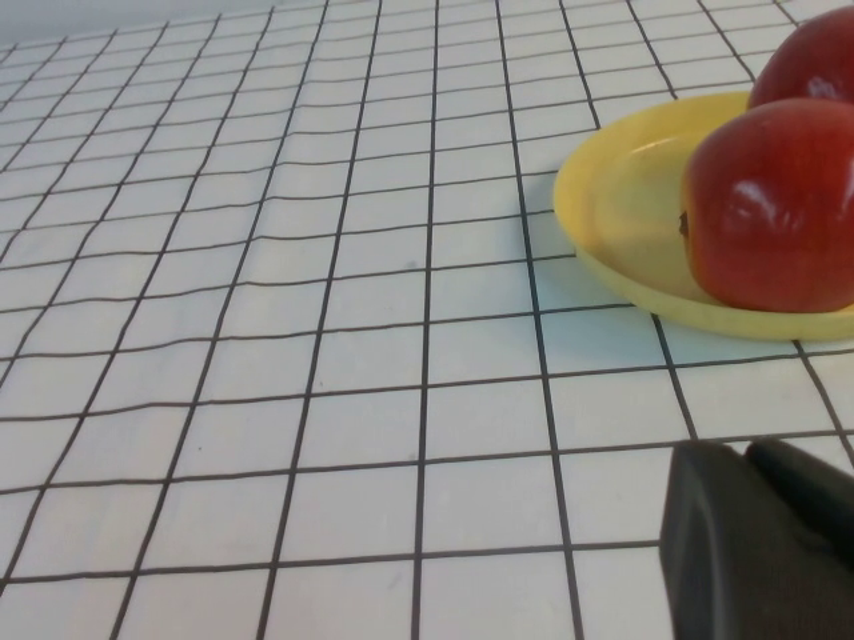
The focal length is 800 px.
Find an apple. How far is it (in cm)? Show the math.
Location: (773, 206)
Opposite edges: (767, 102), (767, 311)
Size in the image = 311 - 102 = 209 px
Real size ~ 7.5 cm
Depth = focal length * real size / size in the image = 800 * 7.5 / 209 = 28.7 cm
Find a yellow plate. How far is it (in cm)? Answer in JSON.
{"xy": [614, 215], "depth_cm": 38.9}
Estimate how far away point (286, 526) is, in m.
0.279
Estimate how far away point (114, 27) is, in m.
0.763
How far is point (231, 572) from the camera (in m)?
0.267
